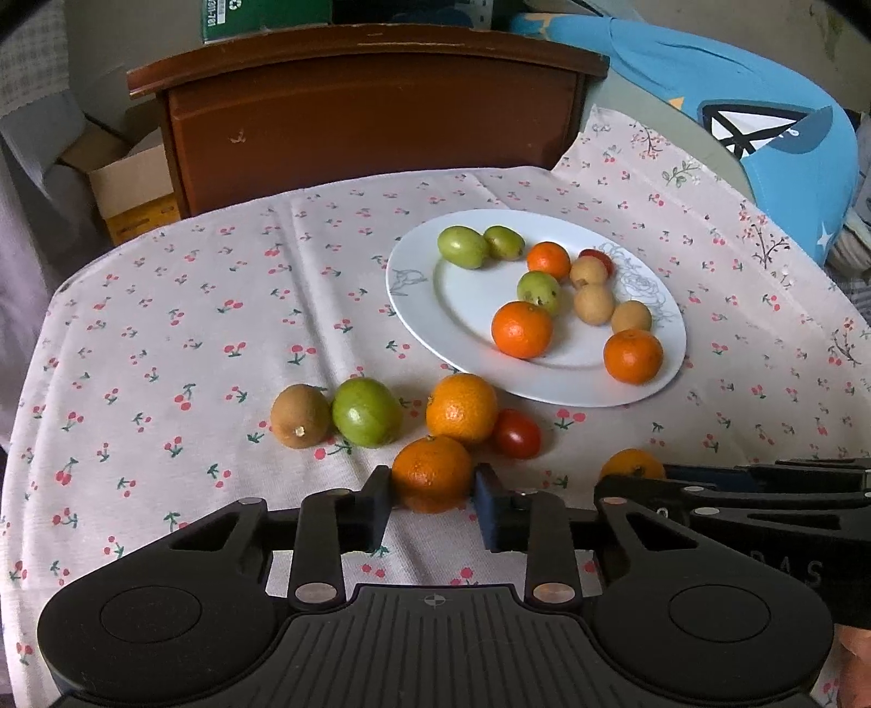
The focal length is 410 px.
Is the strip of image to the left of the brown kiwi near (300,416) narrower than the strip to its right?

yes

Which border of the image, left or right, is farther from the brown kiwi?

right

